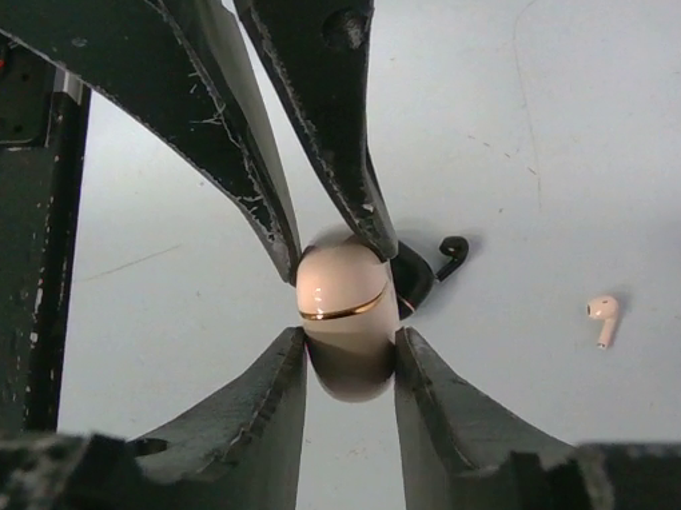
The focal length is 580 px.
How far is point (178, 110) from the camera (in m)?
0.095
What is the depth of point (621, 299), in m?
0.359
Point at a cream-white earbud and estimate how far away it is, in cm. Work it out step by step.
Position in the image: (601, 309)
Edge pixels: (602, 295), (602, 347)
Apparent size = 347 - 295 = 52 px
True size ≈ 3.2 cm
Depth = focal length × true size / apparent size = 580 × 3.2 / 52 = 35.7 cm
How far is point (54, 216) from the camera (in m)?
0.388
